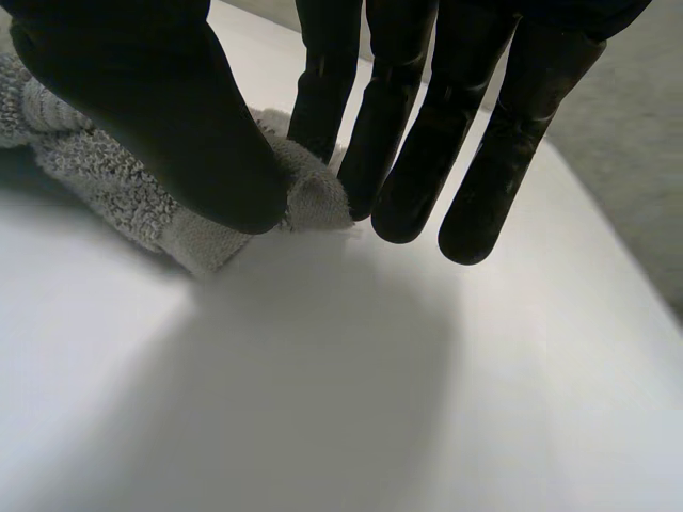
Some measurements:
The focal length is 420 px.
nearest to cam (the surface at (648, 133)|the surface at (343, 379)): the surface at (343, 379)
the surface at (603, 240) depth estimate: 33.9 cm
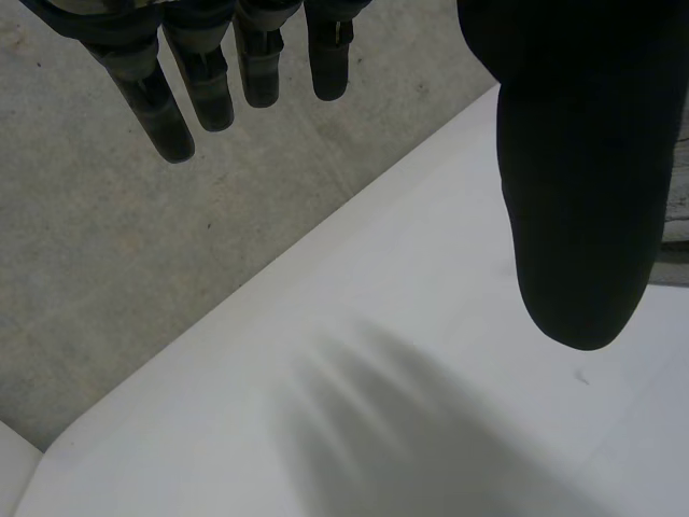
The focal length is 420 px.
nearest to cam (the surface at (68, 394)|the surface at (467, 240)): the surface at (467, 240)
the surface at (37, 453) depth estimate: 53.8 cm
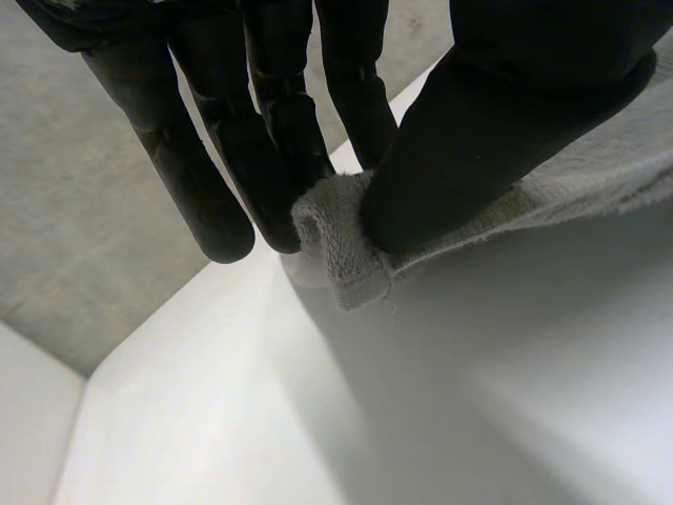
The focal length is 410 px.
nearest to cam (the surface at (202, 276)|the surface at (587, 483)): the surface at (587, 483)
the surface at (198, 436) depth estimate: 32.2 cm
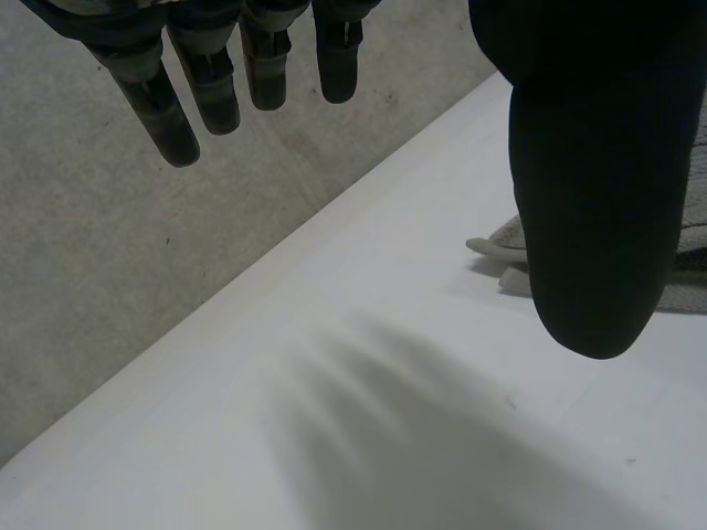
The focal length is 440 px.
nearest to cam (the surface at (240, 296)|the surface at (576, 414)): the surface at (576, 414)
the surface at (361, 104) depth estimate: 70.3 cm
